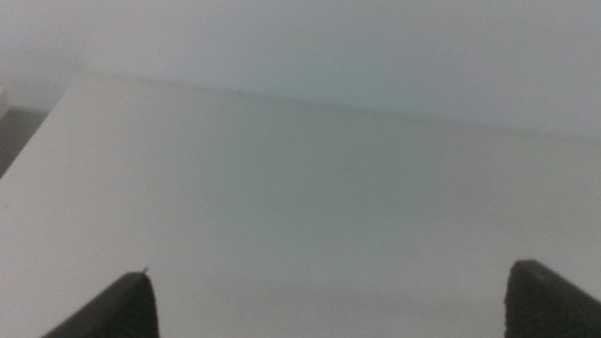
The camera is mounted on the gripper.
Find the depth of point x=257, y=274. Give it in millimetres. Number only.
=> 416
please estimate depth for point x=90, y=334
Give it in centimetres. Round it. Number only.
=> 9
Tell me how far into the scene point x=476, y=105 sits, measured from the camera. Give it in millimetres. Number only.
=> 653
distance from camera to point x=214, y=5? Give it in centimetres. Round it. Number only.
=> 59
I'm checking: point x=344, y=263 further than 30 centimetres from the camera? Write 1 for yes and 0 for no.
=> 1
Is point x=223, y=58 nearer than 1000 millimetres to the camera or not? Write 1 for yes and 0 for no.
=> 1
